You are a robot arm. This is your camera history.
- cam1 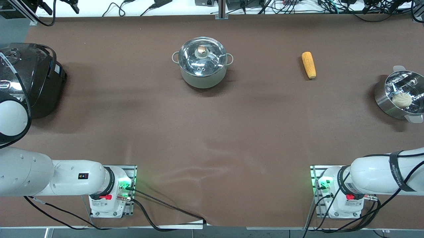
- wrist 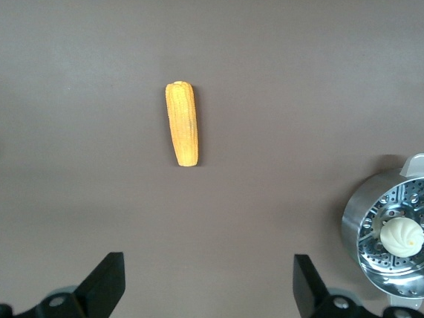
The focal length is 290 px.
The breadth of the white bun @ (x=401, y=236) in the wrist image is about 7.9 cm.
